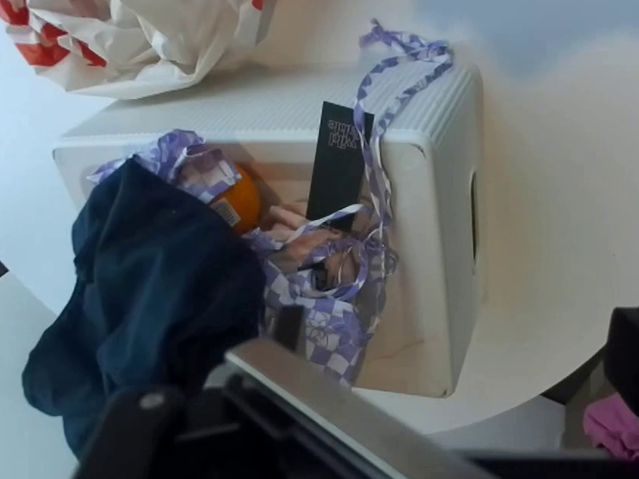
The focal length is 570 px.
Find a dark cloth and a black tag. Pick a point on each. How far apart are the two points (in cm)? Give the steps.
Dark cloth: pixel (164, 275), depth: about 35.3 cm
Black tag: pixel (335, 163), depth: about 41.9 cm
Offset in the image plane: about 13.2 cm
Depth offset = 41.9 - 35.3 = 6.6 cm
Straight-line distance = sqrt(offset in the image plane^2 + depth offset^2) = sqrt(13.2^2 + 6.6^2) = 14.8 cm
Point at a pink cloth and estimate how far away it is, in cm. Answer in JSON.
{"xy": [626, 430], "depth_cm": 123.6}
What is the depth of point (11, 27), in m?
0.55
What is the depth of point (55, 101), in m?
0.67
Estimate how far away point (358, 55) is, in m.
0.55
